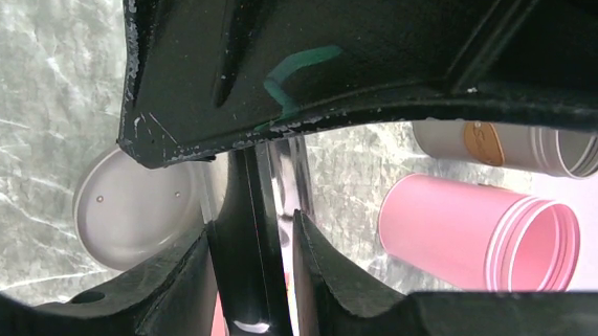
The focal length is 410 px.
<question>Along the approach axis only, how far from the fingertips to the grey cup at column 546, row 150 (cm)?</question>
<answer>15.3</answer>
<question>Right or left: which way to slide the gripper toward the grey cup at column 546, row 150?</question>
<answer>right</answer>
